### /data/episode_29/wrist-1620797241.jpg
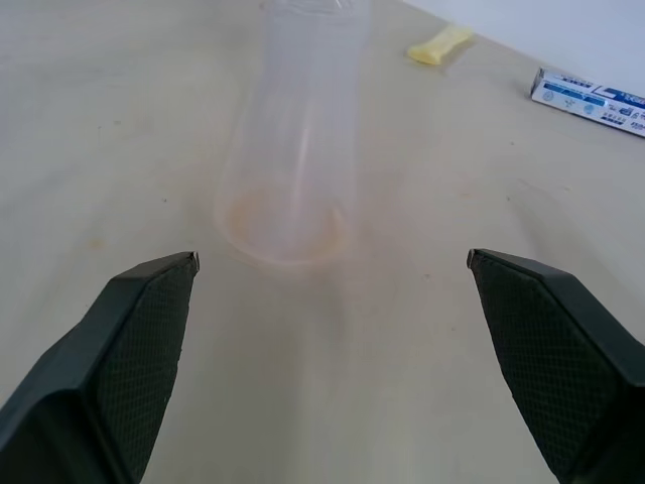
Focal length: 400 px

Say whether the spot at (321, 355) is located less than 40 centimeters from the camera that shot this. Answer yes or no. Yes.
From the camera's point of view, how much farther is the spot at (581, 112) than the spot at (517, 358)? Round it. Roughly 46 centimeters farther from the camera.
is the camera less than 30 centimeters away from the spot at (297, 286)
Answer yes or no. Yes.
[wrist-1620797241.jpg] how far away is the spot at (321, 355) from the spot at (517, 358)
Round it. I get 13 centimeters.
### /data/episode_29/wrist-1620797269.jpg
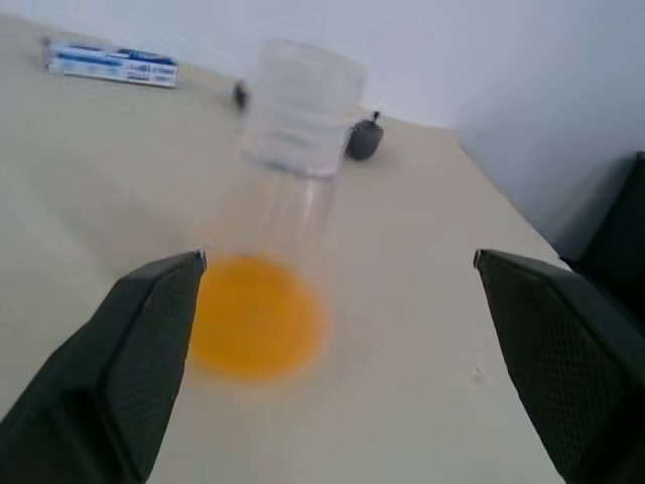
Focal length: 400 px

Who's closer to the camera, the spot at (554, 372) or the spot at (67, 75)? The spot at (554, 372) is closer to the camera.
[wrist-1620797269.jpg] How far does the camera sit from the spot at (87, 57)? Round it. About 51 centimeters from the camera.
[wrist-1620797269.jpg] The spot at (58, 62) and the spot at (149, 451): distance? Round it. I get 58 centimeters.
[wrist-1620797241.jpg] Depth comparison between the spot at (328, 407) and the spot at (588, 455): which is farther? The spot at (328, 407) is further away.
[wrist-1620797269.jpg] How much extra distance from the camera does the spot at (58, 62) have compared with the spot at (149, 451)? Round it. Just about 43 centimeters.
